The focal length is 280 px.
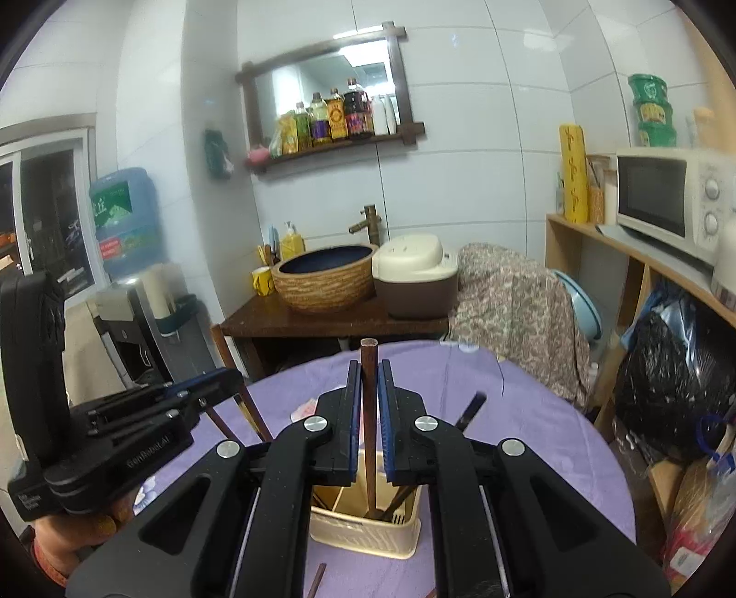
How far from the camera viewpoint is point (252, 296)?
1.151 metres

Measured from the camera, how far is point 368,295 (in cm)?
92.6

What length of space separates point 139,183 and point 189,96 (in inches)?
14.42

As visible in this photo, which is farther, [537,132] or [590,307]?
[537,132]

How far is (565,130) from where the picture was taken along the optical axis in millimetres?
678

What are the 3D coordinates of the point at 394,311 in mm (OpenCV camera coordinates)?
(71, 39, 769)

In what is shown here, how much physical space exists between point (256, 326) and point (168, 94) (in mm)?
953

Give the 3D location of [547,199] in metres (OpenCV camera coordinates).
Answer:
(0.745, -0.406, 0.959)

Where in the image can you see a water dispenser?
(124, 221)

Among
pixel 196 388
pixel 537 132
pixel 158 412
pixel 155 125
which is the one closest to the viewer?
pixel 158 412

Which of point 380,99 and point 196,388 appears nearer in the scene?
point 196,388

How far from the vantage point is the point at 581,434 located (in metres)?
0.306

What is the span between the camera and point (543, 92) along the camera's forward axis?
770 mm

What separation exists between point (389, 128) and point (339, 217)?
1.396ft

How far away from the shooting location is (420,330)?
2.475 feet

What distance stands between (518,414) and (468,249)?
0.727 metres

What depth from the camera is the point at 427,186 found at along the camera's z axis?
104.3 cm

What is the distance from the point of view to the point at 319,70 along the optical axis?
2.960 feet
